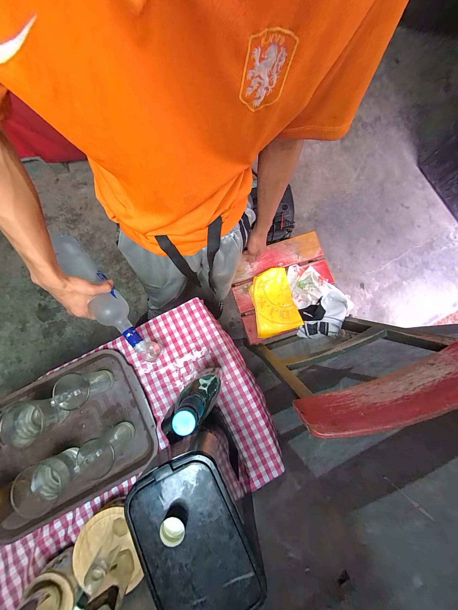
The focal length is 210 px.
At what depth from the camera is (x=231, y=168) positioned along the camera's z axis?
31.9 centimetres

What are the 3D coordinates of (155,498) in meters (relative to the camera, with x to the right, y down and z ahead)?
(-0.097, 0.258, 0.284)

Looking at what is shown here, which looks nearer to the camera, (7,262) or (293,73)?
(293,73)

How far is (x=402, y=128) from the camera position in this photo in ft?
4.62

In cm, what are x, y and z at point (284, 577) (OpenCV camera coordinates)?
(8.7, 42.5, 33.2)

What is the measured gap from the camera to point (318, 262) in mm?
868

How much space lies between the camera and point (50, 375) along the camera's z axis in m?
0.53

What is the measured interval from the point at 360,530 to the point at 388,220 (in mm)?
1573

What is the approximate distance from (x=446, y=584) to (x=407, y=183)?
5.927 feet

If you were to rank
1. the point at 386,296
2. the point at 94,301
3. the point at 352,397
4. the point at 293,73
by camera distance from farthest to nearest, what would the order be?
the point at 386,296, the point at 94,301, the point at 352,397, the point at 293,73

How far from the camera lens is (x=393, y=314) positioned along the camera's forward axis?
4.027ft

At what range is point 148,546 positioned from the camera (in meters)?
0.27

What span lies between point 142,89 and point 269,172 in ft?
0.89

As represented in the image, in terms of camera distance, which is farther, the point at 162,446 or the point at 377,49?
the point at 162,446

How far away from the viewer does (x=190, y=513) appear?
0.914 feet

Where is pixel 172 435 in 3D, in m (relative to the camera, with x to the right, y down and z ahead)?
(-0.108, 0.251, 0.408)

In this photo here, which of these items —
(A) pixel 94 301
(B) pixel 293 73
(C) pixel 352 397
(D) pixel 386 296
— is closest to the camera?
(B) pixel 293 73

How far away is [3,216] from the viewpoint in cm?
32.8

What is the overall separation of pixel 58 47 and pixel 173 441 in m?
0.52

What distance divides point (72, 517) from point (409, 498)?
0.68 metres

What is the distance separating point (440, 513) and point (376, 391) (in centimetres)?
17.1

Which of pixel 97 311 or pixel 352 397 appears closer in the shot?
pixel 352 397

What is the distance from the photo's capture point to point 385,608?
0.25m
